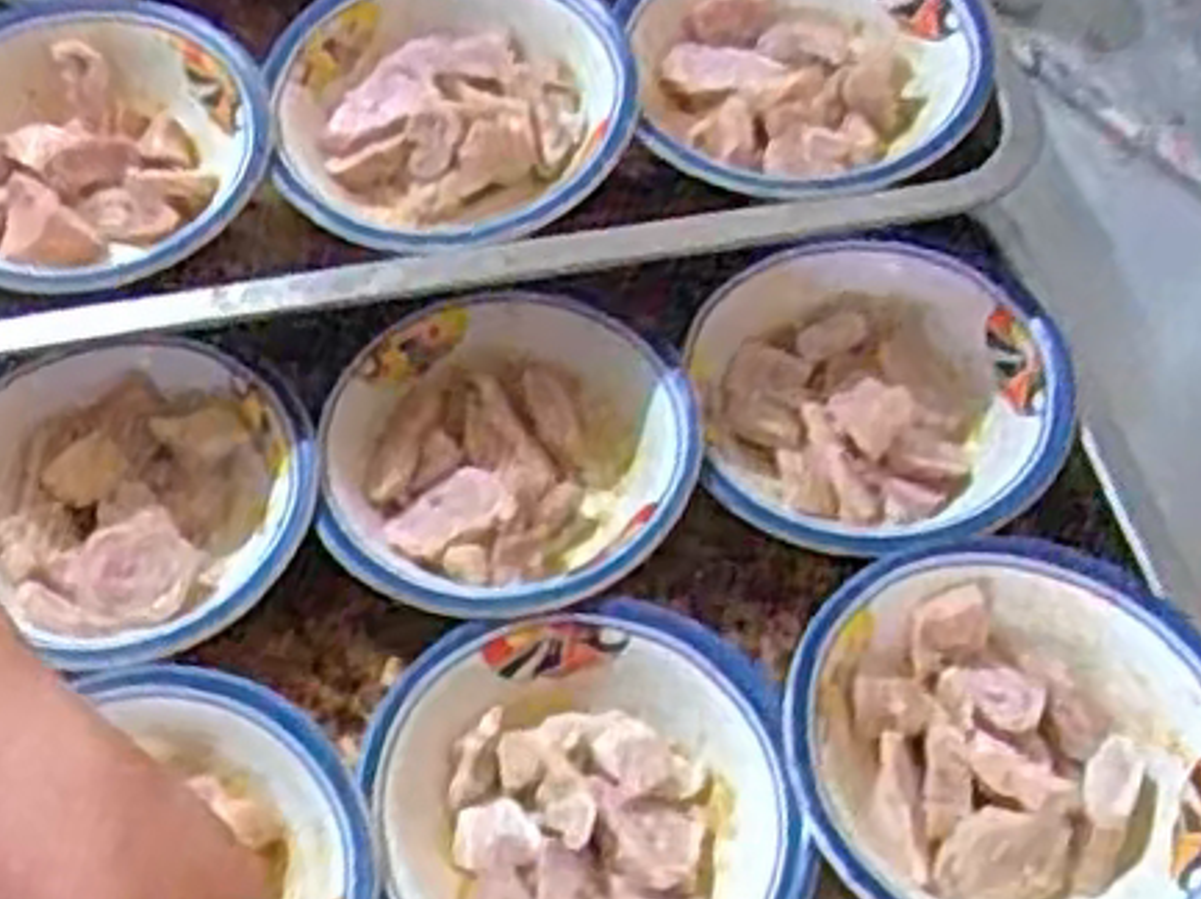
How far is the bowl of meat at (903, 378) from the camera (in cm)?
54.3
